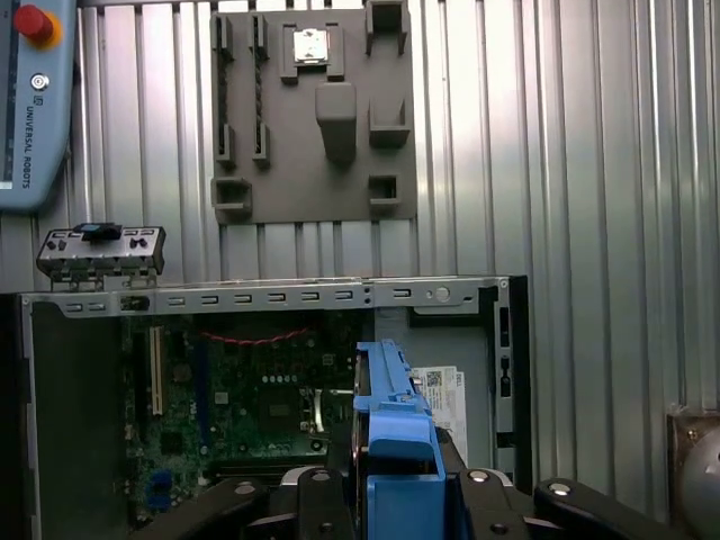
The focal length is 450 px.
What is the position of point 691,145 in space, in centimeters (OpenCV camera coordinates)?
(35.2, -13.9, 46.8)

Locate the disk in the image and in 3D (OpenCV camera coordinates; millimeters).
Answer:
(393, 433), at (9, 42, 119)

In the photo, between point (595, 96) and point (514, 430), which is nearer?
point (514, 430)

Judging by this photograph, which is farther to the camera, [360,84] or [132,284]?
[360,84]

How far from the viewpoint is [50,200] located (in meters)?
0.46

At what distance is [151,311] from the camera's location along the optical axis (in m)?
0.29

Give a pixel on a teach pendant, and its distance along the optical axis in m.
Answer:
(34,101), 0.426 m

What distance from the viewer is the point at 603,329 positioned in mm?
467

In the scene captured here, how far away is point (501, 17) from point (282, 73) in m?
0.24

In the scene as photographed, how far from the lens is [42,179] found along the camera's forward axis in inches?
16.87

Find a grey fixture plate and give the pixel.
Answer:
[309, 113]

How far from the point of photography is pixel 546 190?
46.8cm

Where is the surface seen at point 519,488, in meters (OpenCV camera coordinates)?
(0.106, 0.142, 0.295)

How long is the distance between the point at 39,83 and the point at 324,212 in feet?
0.98

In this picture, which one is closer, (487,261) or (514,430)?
(514,430)

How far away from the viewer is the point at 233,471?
0.44 metres

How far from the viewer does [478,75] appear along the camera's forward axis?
1.525ft

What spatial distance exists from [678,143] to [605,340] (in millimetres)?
223

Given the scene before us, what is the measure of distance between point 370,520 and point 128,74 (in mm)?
509

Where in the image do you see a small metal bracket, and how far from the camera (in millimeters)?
(101, 250), 330 millimeters

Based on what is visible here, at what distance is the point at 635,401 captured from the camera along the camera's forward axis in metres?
0.47
